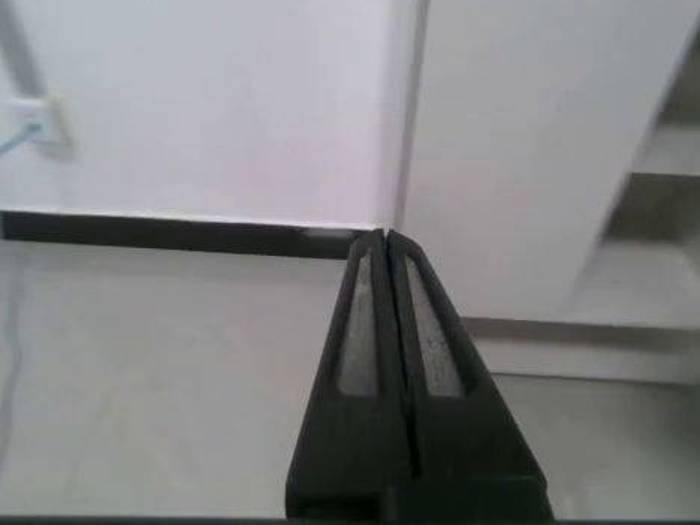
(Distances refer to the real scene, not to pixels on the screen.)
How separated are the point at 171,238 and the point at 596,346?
0.72m

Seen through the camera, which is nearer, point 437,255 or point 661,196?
point 437,255

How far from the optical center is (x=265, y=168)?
2.576 ft

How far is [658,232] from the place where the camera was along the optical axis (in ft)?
2.44

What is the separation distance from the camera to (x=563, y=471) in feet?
2.07

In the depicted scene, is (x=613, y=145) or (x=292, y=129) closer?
(x=613, y=145)

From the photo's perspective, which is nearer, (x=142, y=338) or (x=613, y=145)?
(x=613, y=145)

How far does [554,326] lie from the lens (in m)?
0.73

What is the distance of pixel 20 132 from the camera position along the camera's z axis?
0.74m

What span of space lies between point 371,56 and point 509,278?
352 mm

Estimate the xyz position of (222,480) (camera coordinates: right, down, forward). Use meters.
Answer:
(-0.162, 0.276, 0.608)

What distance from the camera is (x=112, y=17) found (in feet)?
2.13

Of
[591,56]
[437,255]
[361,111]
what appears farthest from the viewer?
[361,111]

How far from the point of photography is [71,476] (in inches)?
23.85

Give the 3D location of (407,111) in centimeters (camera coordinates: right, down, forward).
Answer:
(5.3, -14.1, 45.8)

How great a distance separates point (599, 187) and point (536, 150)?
0.281 feet

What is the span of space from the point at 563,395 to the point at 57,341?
0.77 m

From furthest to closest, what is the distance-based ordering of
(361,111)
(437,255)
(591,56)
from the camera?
(361,111), (437,255), (591,56)

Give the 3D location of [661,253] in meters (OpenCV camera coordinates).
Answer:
(0.458, -0.013, 0.717)

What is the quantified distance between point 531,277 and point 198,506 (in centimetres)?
49.2

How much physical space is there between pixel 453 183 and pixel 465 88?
0.10 meters

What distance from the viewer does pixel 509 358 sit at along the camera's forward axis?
0.73m

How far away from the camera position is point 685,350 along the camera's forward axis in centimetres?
72.2
